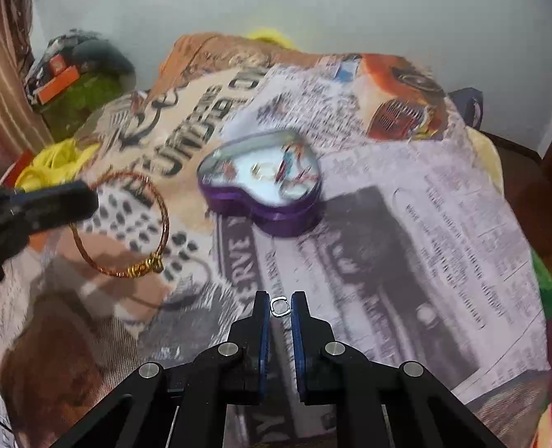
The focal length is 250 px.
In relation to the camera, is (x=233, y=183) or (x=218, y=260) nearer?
(x=218, y=260)

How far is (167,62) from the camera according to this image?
55.4cm

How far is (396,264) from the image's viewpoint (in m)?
0.158

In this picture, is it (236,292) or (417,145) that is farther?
(417,145)

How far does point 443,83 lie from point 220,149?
5.015 ft

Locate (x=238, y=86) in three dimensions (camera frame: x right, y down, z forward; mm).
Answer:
(-50, -187, 305)

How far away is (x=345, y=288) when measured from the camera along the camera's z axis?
0.149 m

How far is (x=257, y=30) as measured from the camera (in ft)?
3.503

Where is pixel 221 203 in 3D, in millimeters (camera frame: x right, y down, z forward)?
(-42, -16, 195)

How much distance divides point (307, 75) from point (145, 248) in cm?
29.5

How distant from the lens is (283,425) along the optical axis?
0.096 meters

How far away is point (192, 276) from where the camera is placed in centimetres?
16.7

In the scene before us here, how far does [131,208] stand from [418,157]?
0.283 meters

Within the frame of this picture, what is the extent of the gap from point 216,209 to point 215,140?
9.5cm

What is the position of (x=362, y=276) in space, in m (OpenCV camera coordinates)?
(0.056, 0.033, 0.154)

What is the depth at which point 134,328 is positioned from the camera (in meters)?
0.127

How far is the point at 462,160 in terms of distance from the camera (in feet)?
0.787

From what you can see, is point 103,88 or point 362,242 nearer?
point 362,242

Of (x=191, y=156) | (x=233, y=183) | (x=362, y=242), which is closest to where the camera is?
(x=362, y=242)

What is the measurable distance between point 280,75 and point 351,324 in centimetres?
31.0

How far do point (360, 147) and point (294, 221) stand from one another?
5.04 inches

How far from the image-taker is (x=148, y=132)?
271 millimetres

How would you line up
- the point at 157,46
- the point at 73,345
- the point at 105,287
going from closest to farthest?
the point at 73,345, the point at 105,287, the point at 157,46
